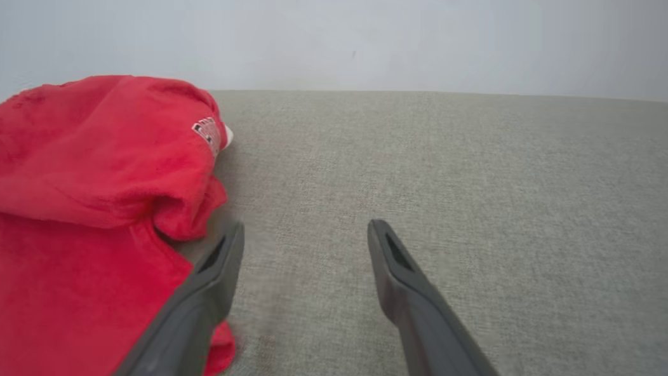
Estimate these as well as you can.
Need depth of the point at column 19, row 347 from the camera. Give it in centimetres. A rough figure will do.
12 cm
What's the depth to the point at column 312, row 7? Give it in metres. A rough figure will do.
0.48 m
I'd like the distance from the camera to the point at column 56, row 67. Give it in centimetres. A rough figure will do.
62 cm
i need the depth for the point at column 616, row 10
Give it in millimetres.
404 mm
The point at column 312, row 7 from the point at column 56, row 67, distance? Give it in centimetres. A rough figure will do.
56 cm
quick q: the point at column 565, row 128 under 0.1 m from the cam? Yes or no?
no
